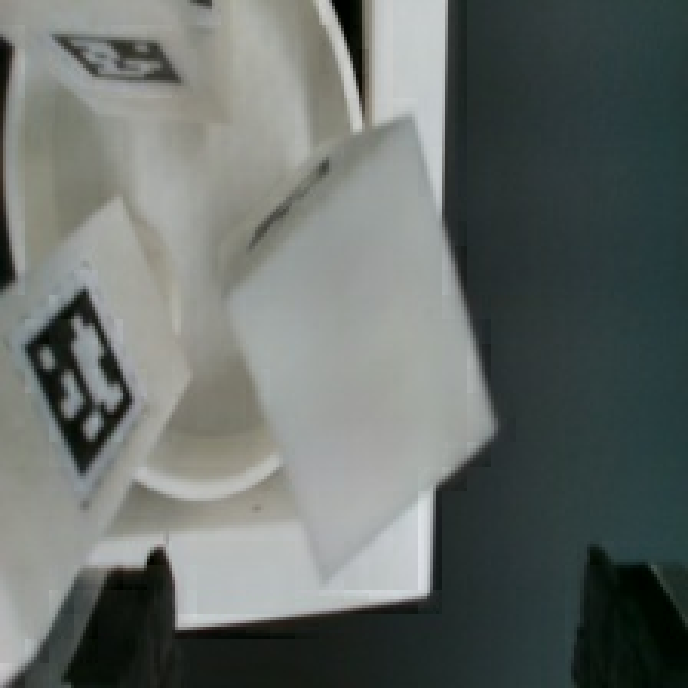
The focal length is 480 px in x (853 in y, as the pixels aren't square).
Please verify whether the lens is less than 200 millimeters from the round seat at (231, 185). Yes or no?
yes
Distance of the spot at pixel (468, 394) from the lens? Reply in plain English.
The range from the camera to the spot at pixel (468, 394) is 85 millimeters.
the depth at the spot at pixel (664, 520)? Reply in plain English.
The spot at pixel (664, 520) is at a depth of 203 millimeters.
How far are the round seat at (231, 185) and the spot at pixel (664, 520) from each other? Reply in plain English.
Going straight from the round seat at (231, 185) to the spot at pixel (664, 520) covers 190 millimeters.
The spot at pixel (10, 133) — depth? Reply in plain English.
Seen from the camera, the spot at pixel (10, 133) lies at a depth of 132 millimeters.
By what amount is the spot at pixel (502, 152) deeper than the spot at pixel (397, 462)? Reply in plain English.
How much farther the spot at pixel (502, 152) is than the spot at pixel (397, 462) from the camera: 86 millimeters.
